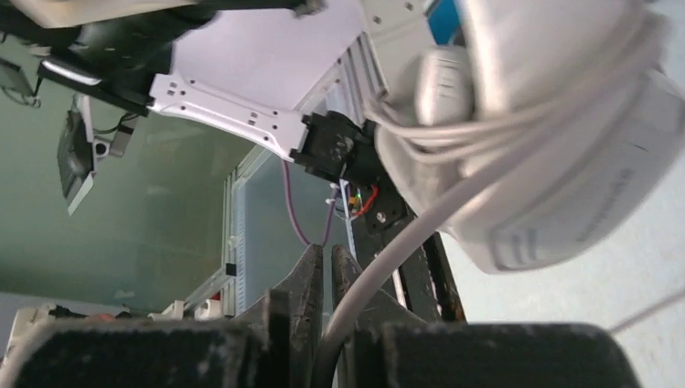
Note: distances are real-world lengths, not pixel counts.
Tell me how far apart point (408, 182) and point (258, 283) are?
2.345 feet

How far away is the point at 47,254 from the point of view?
151.7 centimetres

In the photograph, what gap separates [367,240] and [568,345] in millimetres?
554

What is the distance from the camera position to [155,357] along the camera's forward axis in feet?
0.102

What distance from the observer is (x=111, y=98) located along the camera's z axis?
0.466m

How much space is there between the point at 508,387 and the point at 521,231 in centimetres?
13.1

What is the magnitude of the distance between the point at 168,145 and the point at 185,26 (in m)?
1.200

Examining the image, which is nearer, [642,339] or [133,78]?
[642,339]

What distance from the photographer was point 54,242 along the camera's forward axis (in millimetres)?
1480

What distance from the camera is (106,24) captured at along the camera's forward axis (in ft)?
0.641

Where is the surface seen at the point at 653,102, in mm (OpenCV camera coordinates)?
(93, -27, 121)

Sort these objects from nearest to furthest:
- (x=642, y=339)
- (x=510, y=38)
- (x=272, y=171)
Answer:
(x=510, y=38), (x=642, y=339), (x=272, y=171)

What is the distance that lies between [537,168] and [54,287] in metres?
2.126

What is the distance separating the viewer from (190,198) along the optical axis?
1482 mm

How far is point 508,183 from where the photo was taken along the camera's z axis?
0.132 m

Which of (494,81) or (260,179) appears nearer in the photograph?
(494,81)

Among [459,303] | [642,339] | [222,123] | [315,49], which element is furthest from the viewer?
[315,49]

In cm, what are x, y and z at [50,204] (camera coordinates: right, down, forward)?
(-100.7, 3.6, 130.9)

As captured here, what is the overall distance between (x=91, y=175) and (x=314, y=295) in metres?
0.705

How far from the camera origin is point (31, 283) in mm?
1633

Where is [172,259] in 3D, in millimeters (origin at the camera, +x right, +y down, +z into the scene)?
(-761, 292, 1722)

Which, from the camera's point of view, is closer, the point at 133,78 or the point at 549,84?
the point at 549,84

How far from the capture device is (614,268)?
0.340 meters
